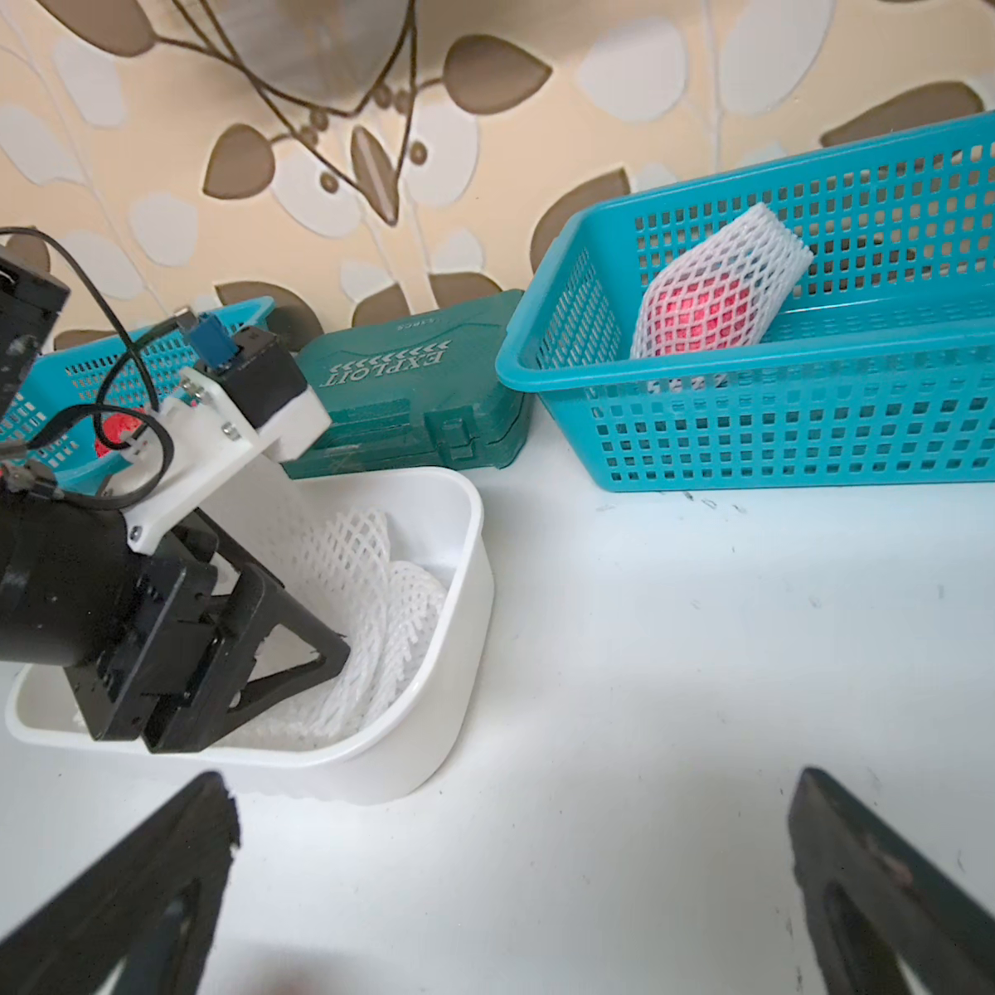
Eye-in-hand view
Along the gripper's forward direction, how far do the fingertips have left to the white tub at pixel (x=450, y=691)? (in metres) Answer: About 0.13 m.
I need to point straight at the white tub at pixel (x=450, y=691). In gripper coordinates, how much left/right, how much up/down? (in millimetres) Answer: 25 mm left; 106 mm down.
